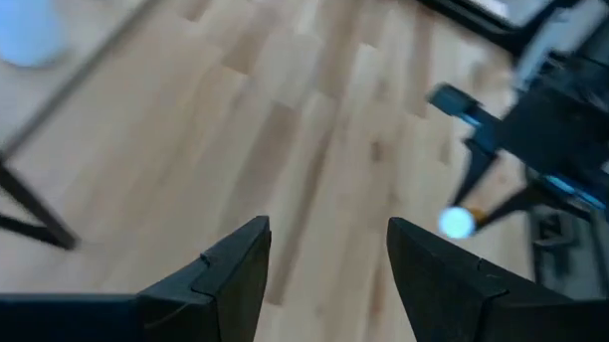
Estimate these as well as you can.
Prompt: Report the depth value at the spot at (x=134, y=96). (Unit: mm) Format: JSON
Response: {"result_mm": 354}

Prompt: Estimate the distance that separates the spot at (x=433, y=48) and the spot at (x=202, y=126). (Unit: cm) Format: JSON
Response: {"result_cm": 46.2}

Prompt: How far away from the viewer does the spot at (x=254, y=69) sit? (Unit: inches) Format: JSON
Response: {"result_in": 16.9}

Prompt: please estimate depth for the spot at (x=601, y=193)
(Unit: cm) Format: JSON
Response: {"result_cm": 21.0}

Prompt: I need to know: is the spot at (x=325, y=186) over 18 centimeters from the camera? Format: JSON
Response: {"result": true}

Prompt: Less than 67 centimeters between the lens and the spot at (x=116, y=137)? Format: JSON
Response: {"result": true}

